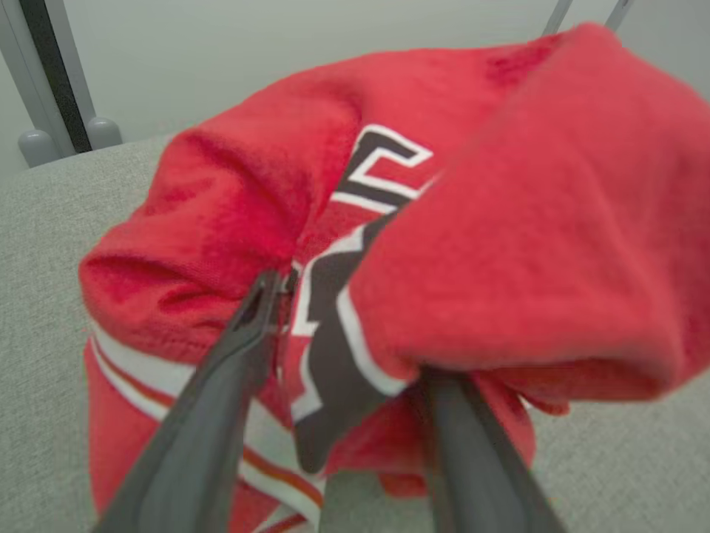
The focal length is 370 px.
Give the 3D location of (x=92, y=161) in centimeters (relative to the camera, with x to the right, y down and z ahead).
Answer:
(-18.9, -7.6, 24.5)

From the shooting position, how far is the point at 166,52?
0.455 m

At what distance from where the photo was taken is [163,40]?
17.47 inches

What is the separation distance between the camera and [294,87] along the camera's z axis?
110mm

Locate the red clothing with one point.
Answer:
(531,223)

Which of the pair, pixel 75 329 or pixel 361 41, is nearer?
pixel 75 329

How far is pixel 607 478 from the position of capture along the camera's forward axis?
148 millimetres

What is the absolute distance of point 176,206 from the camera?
9.6 cm

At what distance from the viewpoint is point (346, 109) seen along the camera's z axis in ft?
0.327

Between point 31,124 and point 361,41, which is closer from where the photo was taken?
point 31,124

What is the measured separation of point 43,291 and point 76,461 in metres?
0.089

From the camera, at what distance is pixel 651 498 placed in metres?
0.146

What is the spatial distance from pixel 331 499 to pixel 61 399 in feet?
0.371

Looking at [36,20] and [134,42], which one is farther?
[134,42]

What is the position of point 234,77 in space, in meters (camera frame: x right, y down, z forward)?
(-0.184, -0.290, 0.537)

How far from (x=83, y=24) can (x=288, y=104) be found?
46.4 centimetres

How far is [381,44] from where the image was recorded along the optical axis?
2.108 ft

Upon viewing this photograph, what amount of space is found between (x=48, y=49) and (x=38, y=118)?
0.284 ft
